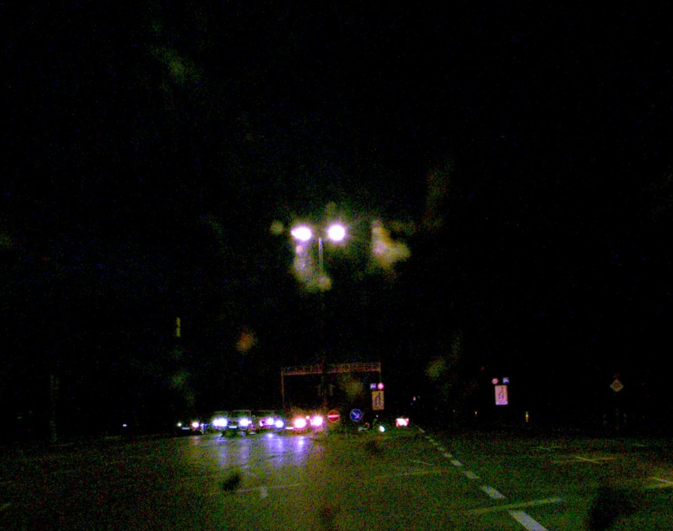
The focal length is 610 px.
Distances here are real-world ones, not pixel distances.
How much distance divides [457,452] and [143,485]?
11.2 m

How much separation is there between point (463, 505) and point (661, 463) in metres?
8.40

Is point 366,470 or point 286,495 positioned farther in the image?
point 366,470

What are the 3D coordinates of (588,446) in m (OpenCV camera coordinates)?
(9.42, 6.52, 21.19)

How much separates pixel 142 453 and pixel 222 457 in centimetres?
411

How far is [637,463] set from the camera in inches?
574

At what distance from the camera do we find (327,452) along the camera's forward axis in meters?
20.9

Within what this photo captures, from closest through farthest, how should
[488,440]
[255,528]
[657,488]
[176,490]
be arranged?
[255,528], [657,488], [176,490], [488,440]

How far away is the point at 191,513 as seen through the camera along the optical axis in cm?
876

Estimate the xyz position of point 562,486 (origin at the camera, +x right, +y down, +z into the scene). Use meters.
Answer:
(4.32, 4.09, 10.71)

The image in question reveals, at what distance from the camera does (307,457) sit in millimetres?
19261

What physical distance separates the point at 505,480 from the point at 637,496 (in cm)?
295

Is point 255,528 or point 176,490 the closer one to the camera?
point 255,528

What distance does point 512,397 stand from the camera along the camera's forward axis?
72.0m

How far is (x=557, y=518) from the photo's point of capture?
7.48m

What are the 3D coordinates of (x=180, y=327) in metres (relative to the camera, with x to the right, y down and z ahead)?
(-8.64, 3.51, 34.36)

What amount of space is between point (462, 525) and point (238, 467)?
10.0 m

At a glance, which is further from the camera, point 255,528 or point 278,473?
point 278,473

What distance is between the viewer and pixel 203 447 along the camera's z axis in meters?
25.6

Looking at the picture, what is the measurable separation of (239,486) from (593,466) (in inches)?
346

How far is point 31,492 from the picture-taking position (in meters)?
12.0

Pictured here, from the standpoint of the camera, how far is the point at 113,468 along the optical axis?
1677cm

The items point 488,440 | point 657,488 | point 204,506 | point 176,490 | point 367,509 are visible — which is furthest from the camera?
point 488,440
